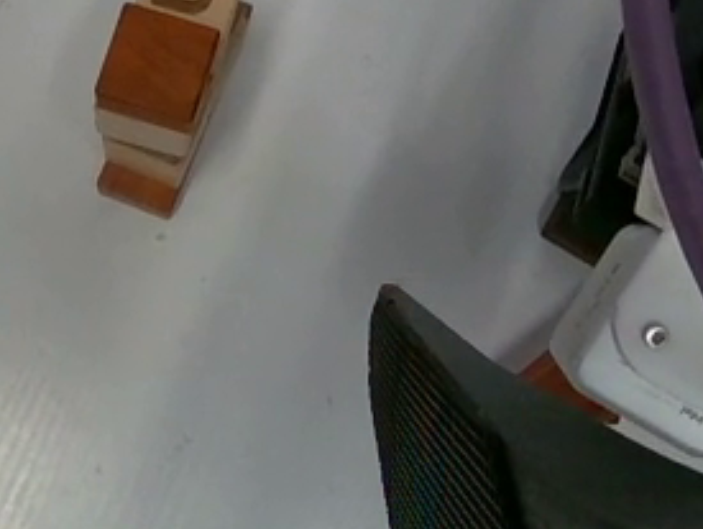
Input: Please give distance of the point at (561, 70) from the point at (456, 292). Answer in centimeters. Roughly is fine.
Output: 10 centimeters or so.
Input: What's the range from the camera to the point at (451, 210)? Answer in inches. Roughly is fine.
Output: About 16 inches.
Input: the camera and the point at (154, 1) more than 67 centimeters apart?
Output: Nope.
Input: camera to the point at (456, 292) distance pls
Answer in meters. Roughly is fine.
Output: Maybe 0.40 meters.
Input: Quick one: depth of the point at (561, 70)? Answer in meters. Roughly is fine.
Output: Close to 0.42 meters.
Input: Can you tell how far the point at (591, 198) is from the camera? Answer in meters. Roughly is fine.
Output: It's about 0.30 meters away.
